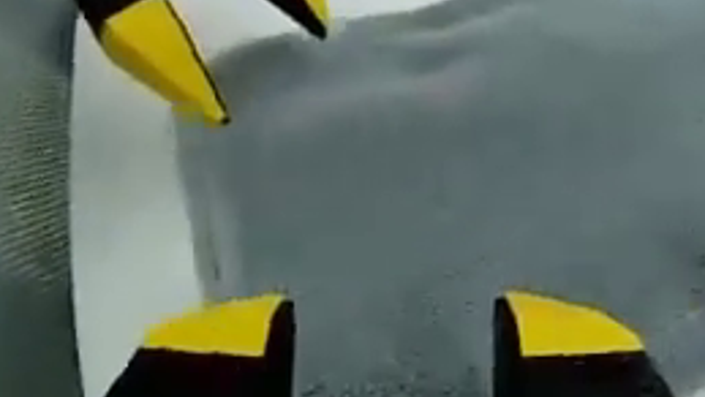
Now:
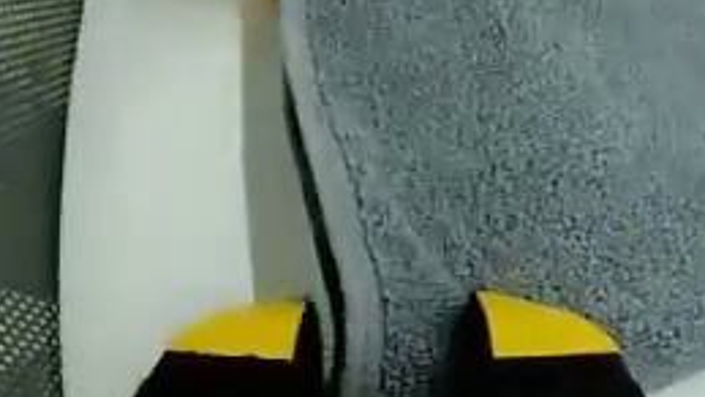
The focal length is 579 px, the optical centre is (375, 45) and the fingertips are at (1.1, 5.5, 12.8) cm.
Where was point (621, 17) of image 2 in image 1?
[516, 126]
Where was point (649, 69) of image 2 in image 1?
[552, 167]
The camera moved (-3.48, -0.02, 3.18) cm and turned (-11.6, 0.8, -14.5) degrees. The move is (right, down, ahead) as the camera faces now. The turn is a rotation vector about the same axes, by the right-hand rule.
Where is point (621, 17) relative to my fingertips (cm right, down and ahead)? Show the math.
Same point in image 1: (516, 126)
Lens distortion: too large to triangulate
Estimated depth ≈ 17.8 cm
Right of the camera ≈ 8.1 cm
Down from the camera ≈ -0.9 cm
Offset = (right, down, depth) - fingertips = (8.1, -0.9, 17.8) - (1.1, 5.5, 12.8) = (7.0, -6.4, 5.0) cm
Between the fingers? no
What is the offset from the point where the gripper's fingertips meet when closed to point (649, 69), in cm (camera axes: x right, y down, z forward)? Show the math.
Same point in image 1: (552, 167)
Lens distortion: too large to triangulate
Estimated depth ≈ 16.7 cm
Right of the camera ≈ 8.6 cm
Down from the camera ≈ 0.8 cm
Offset = (right, down, depth) - fingertips = (8.6, 0.8, 16.7) - (1.1, 5.5, 12.8) = (7.5, -4.7, 3.9) cm
Between the fingers? no
